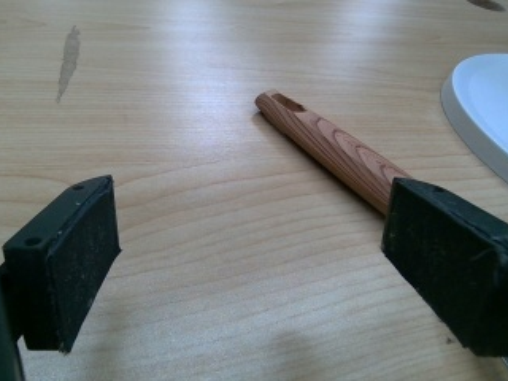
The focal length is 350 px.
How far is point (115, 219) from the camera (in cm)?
9.5
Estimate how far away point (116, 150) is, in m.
0.17
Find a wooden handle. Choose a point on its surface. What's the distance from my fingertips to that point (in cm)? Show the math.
Where the fingertips would meet: at (246, 196), depth ≈ 11.2 cm
Wooden handle: at (348, 157), depth ≈ 16.2 cm
Ahead = object depth - fingertip depth = 16.2 - 11.2 = 5.0 cm
Right of the fingertips ≈ 5.2 cm
Down from the fingertips ≈ -1.7 cm
Total distance = √(ahead² + right² + down²) = √(5.0² + 5.2² + (-1.7)²) = 7.4 cm
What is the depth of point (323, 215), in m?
0.16
